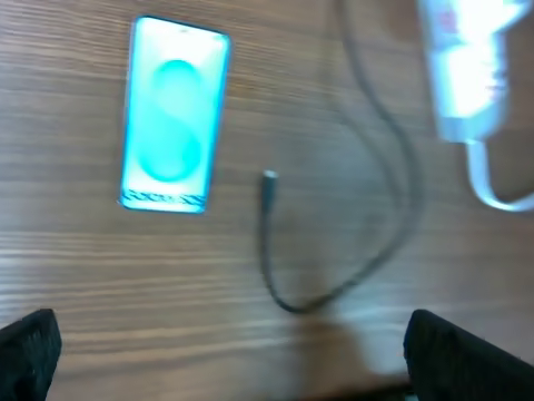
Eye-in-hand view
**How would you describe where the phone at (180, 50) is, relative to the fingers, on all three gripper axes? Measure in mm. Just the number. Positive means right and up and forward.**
(-41, +55, +220)

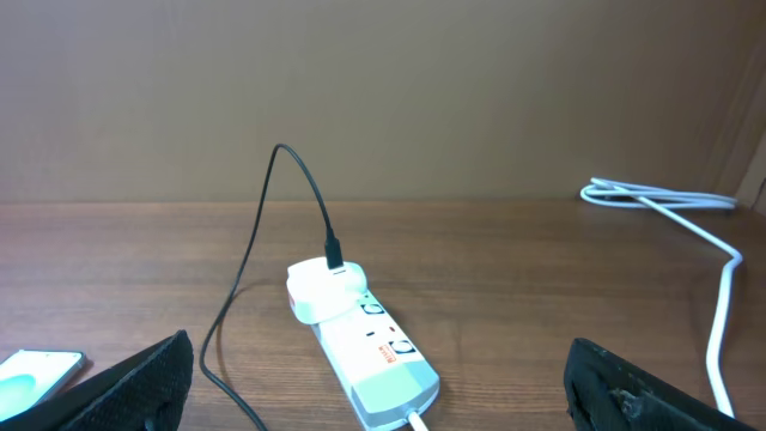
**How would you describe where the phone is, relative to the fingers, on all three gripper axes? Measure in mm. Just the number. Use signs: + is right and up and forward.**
(-284, -179, +161)

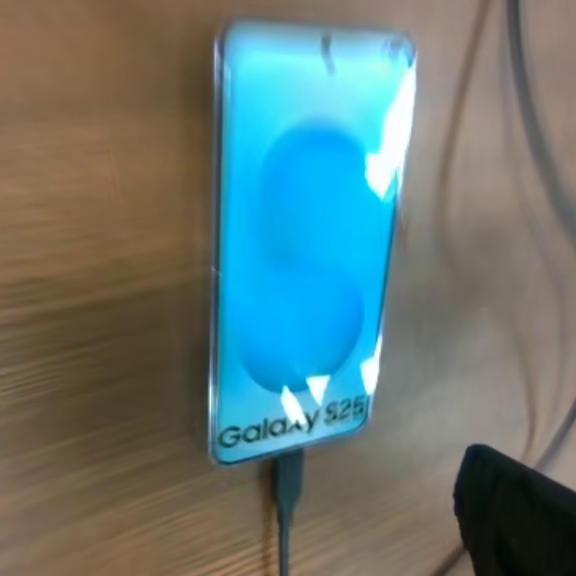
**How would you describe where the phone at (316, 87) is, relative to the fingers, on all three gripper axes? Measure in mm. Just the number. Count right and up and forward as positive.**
(+32, +58, +96)

